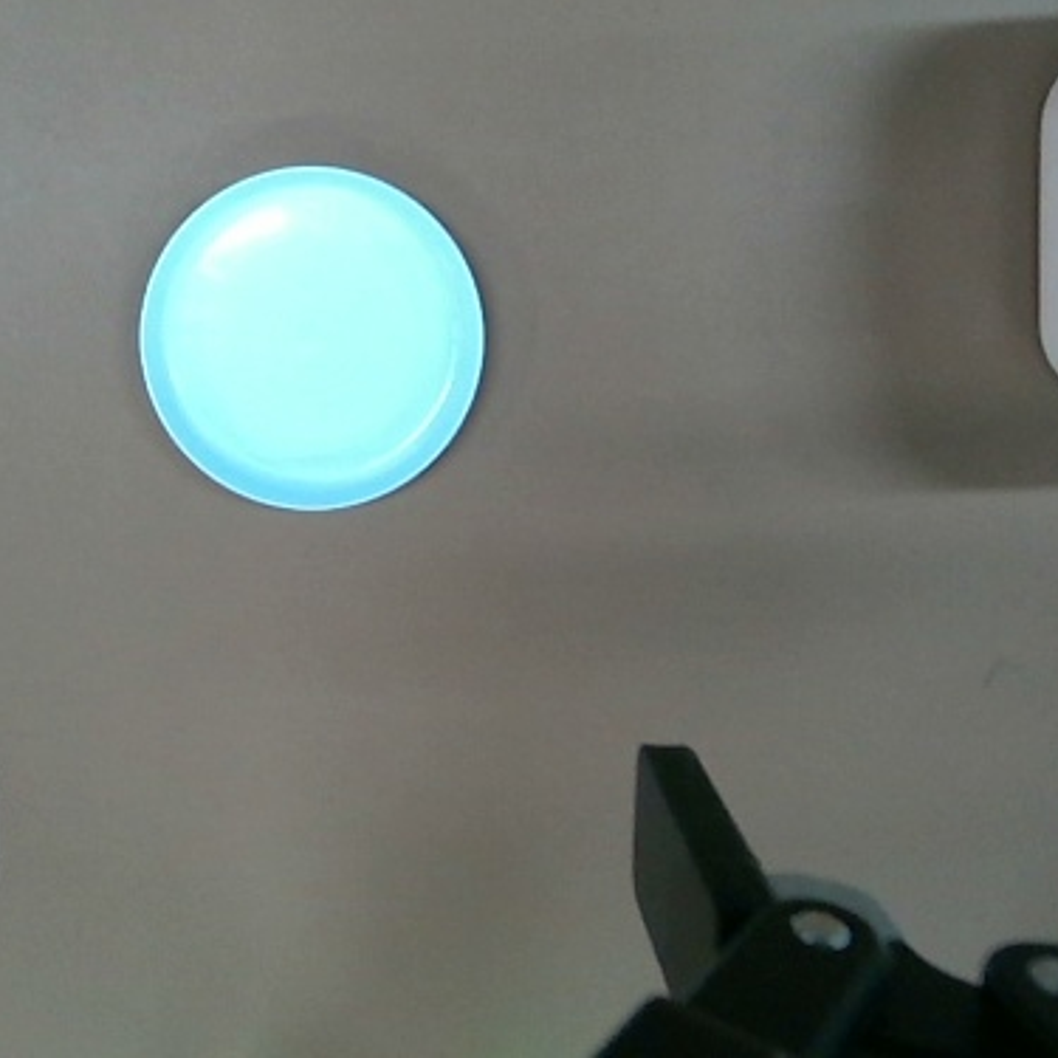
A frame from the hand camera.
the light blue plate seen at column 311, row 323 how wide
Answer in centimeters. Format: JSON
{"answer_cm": 18.6}
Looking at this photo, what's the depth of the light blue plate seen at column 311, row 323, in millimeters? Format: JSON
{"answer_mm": 606}
